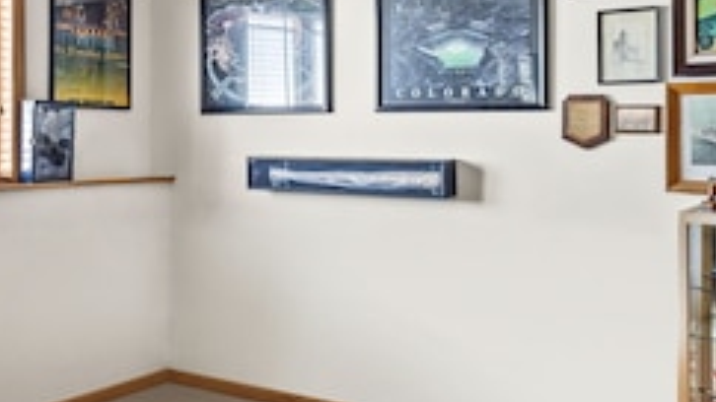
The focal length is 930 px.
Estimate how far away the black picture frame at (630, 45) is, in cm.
357.5
